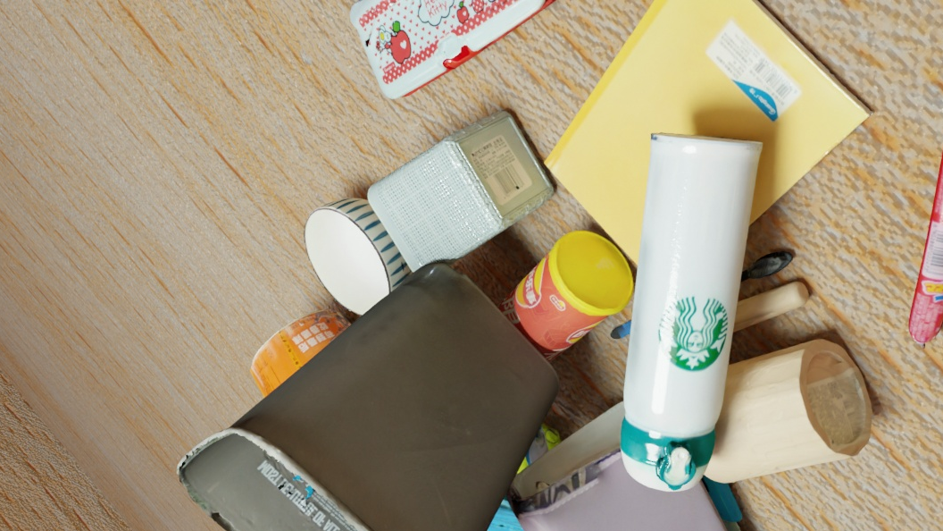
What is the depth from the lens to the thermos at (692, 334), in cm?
51.9
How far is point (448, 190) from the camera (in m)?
0.609
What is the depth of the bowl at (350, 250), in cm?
79.6
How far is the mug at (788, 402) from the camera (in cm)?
57.1
